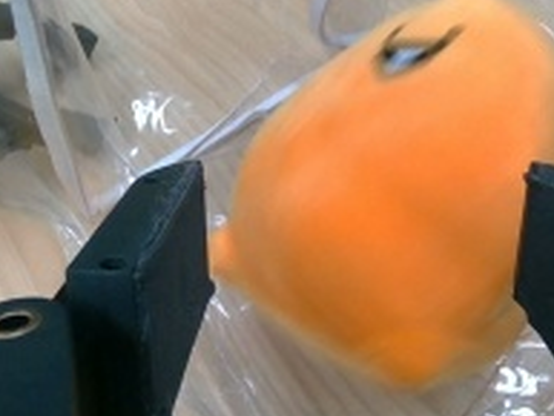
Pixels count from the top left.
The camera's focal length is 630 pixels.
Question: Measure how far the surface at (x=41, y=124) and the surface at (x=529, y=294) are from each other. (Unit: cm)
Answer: I'd say 21.2 cm.

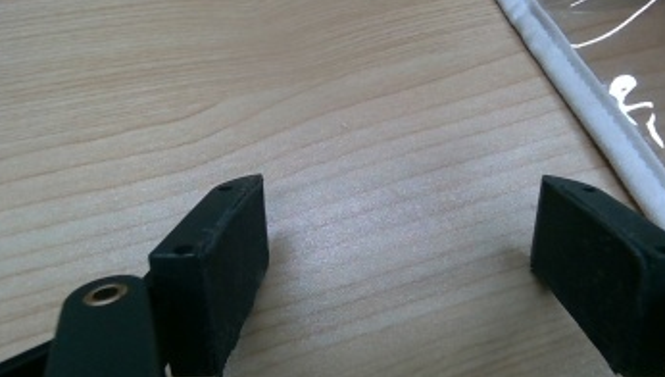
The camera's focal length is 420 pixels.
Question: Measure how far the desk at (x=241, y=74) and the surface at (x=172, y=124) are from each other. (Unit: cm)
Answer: I'd say 3.3 cm.

